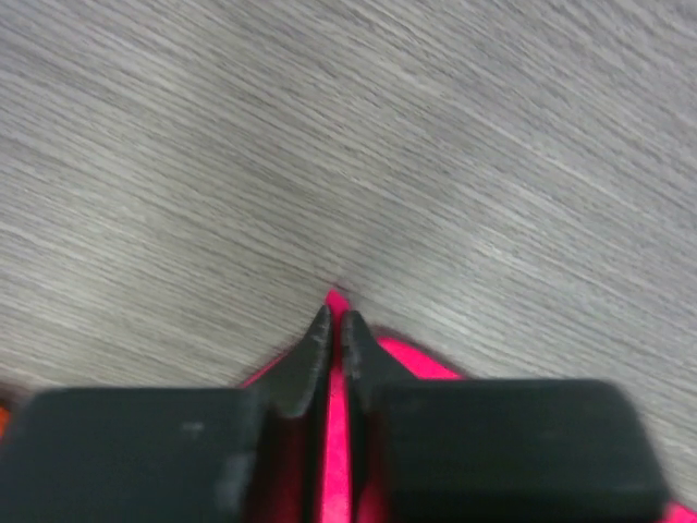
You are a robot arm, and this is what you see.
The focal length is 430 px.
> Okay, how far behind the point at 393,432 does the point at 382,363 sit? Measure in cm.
6 centimetres.
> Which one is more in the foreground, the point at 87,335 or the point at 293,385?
The point at 293,385.
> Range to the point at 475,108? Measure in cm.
14 centimetres.
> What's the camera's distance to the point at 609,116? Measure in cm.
15 centimetres.
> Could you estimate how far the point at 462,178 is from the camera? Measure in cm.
15 centimetres.
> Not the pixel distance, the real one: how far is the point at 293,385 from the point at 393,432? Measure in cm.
5 centimetres.
